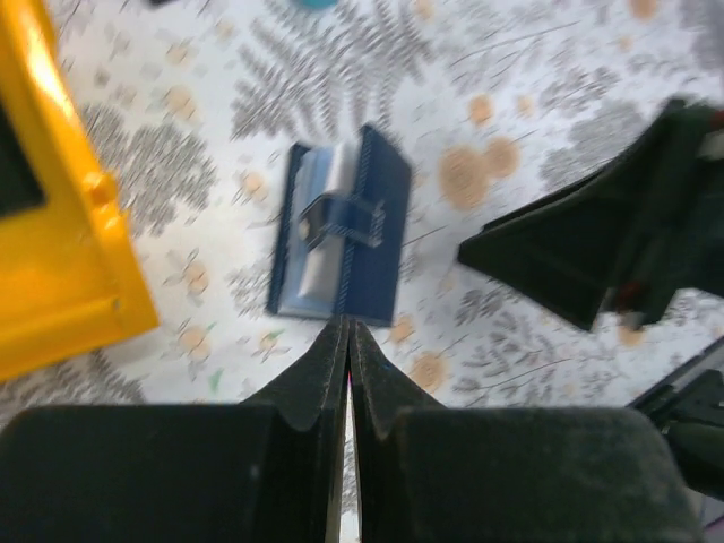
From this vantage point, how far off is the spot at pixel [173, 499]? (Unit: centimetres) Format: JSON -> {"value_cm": 2.9}
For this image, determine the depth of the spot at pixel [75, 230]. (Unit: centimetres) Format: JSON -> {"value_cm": 21.9}
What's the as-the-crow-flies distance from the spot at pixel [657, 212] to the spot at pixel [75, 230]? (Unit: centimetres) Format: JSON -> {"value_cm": 26.2}
